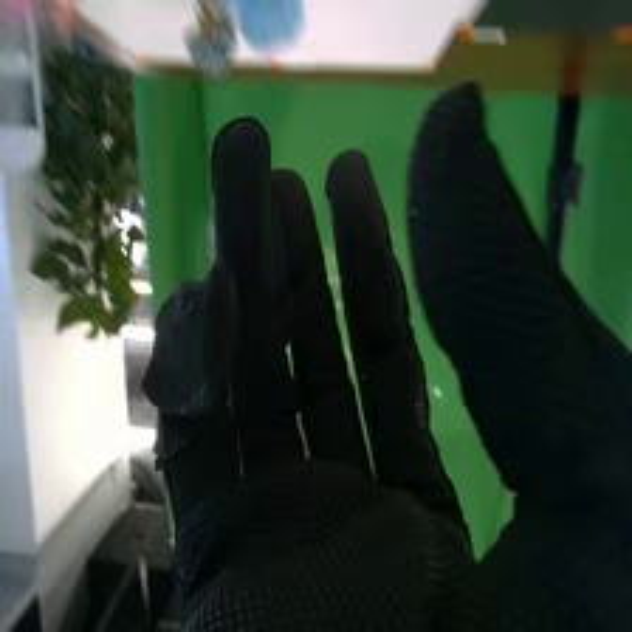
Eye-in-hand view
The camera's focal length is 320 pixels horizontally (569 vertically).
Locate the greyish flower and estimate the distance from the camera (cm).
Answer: (213,40), 22 cm
